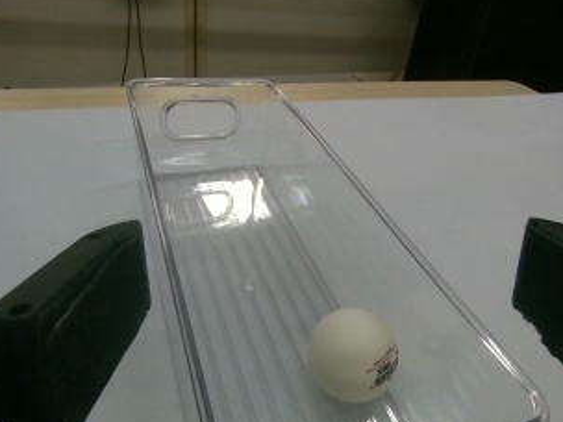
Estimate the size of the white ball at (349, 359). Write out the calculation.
Physical span ≈ 3.9 cm
Opposite edges: (332, 395), (372, 314)
Apparent span = √((372 - 332)² + (395 - 314)²) = 90 px
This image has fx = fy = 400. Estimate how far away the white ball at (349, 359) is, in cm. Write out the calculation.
Distance = focal length · physical span / apparent span = 400 · 3.9 / 90 = 17.3 cm
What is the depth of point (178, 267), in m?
0.241
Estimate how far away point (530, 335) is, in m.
0.239
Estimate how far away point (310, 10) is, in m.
1.571
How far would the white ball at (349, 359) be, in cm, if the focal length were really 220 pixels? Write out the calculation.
Distance = focal length · physical span / apparent span = 220 · 3.9 / 90 = 9.5 cm
